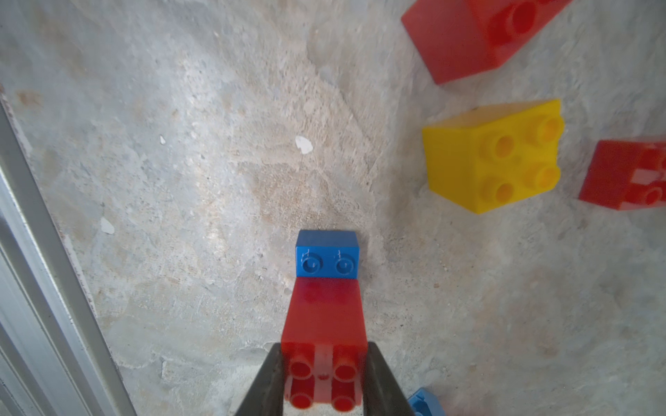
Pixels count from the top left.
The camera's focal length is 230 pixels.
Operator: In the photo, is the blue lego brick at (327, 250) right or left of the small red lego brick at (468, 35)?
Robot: left
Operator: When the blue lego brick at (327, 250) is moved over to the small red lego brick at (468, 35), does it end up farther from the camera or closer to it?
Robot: closer
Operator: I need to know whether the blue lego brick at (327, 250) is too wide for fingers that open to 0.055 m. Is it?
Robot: no
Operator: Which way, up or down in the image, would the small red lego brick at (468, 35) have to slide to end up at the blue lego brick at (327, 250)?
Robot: down
